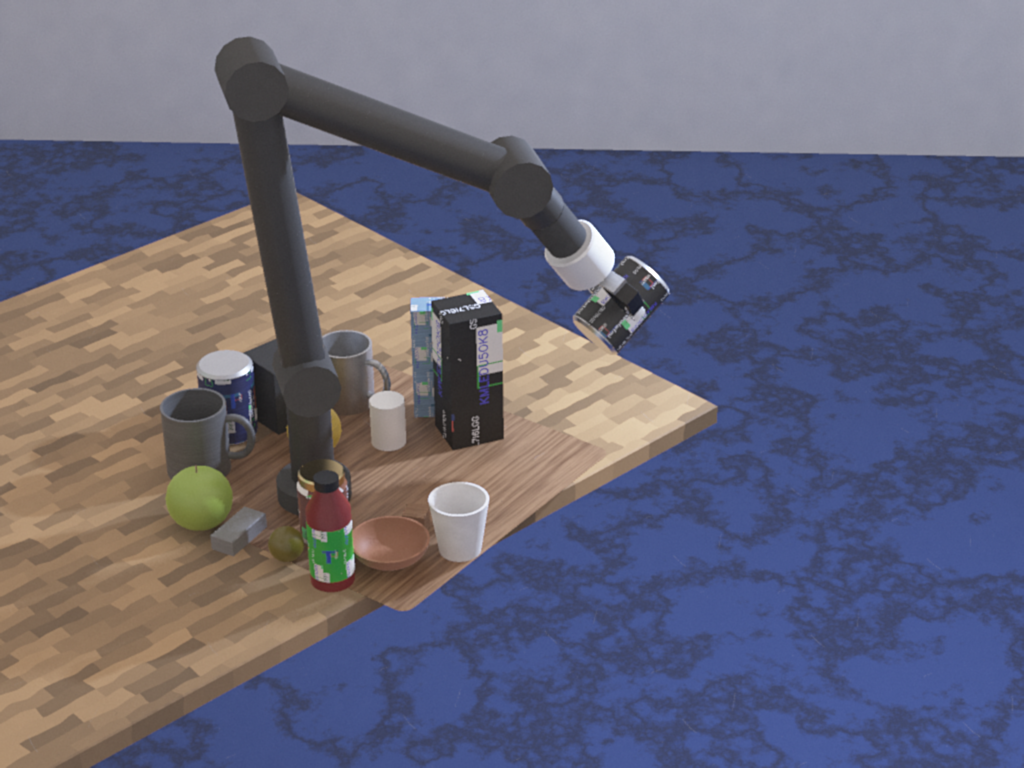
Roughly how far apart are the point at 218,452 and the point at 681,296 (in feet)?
8.148

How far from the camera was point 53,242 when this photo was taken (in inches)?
212.17

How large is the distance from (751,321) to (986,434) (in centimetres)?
67.3

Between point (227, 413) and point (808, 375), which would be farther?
point (808, 375)

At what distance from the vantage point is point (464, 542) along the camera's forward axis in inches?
103.13

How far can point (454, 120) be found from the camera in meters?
5.809

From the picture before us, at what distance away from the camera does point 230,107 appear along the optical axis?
241.9 cm

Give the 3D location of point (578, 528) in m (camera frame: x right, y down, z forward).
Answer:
(0.133, 0.289, 4.299)

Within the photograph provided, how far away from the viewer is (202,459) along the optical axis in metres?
2.768

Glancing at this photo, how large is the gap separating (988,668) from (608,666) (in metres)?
0.690

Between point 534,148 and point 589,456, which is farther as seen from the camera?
point 534,148

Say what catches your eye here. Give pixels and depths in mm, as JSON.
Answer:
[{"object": "can", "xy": [232, 387], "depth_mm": 2821}, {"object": "box", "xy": [468, 369], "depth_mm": 2799}]

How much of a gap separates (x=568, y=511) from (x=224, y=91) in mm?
2072

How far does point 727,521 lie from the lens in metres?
4.315

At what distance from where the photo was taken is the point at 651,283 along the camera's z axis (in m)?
2.709

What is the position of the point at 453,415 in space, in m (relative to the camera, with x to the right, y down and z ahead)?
(-0.077, 0.041, 2.825)

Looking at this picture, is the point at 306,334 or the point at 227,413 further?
the point at 227,413

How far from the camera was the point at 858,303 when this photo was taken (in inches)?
199.93
